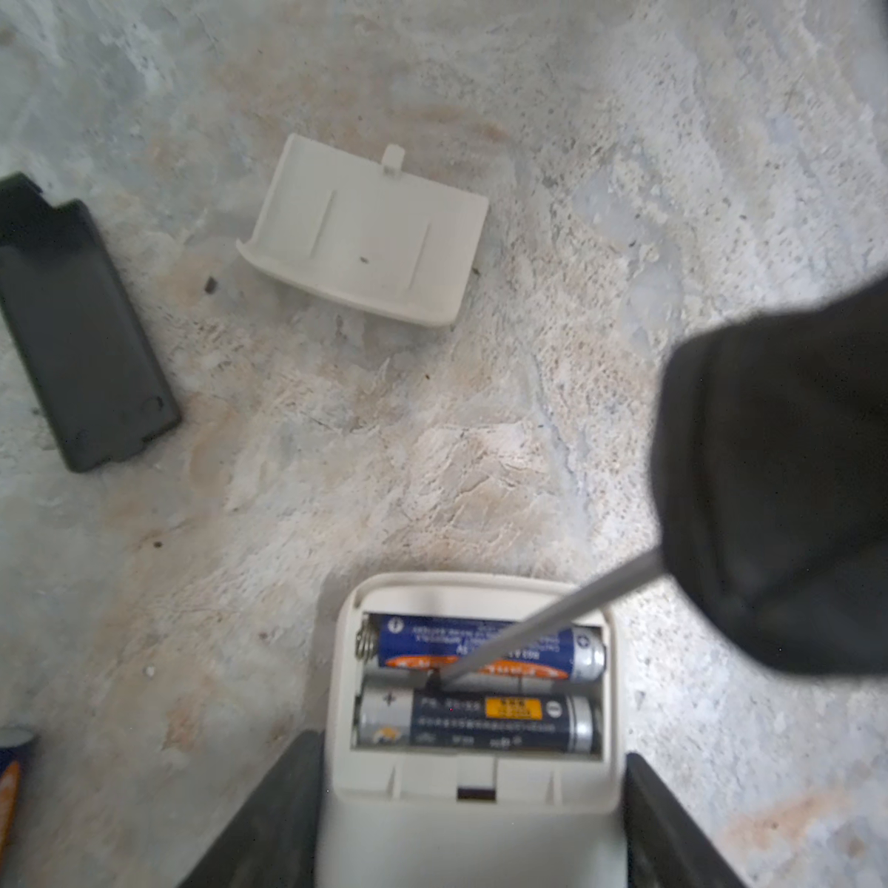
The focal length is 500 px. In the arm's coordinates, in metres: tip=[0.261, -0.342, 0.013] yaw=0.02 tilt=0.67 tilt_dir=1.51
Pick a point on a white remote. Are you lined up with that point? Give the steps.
White remote: pixel (469, 838)
Where the gripper would land if lowered straight down: (450, 760)
Gap right in the picture ~ 0.002 m
Gap up in the picture ~ -0.007 m
Picture right, in the arm's axes = (cos(yaw), sin(yaw)) = (cos(0.02), sin(0.02)) = (1.000, 0.020)
Picture up, in the arm's axes = (-sin(yaw), cos(yaw)) = (-0.020, 1.000)
Move = gap right * picture right + gap up * picture up = 0.002 * (1.000, 0.020) + (-0.007) * (-0.020, 1.000) = (0.002, -0.007) m
Target = tip + move = (0.261, -0.342) + (0.002, -0.007) = (0.263, -0.349) m
Length of the move = sqrt(0.002**2 + (-0.007)**2) = 0.007 m
Lined up (within 0.02 m)? 0.007 < 0.02, so yes
